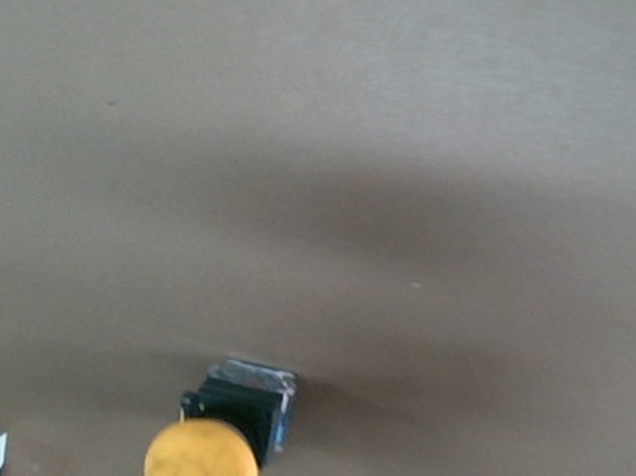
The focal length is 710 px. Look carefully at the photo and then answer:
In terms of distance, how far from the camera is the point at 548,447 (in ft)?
0.989

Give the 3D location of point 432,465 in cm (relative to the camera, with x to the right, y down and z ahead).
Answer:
(5.1, 10.2, 31.0)

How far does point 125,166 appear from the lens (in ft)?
1.021

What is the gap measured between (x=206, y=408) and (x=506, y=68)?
179 millimetres

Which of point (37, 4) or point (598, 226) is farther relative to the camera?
point (37, 4)

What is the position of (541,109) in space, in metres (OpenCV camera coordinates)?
(0.091, -0.052, 0.283)

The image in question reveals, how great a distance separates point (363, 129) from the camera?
0.966 feet

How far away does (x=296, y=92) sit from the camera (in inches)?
11.67

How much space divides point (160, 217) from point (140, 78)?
0.188 ft

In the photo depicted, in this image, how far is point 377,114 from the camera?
0.961ft

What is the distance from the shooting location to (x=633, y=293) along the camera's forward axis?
0.941ft

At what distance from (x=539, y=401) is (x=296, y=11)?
0.192m

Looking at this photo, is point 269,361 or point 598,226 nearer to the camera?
point 598,226

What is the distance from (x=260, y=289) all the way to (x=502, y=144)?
11.9cm

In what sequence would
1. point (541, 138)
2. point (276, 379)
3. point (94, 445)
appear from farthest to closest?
point (94, 445)
point (276, 379)
point (541, 138)

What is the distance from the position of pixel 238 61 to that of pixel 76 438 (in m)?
0.183

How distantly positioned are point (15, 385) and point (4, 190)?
3.42 inches

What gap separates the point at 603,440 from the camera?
29.7cm

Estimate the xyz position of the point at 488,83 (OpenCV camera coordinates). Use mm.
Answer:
(69, -62, 284)

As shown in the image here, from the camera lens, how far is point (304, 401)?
0.315 m

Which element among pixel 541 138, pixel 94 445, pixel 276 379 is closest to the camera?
pixel 541 138

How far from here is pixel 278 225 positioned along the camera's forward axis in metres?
0.305
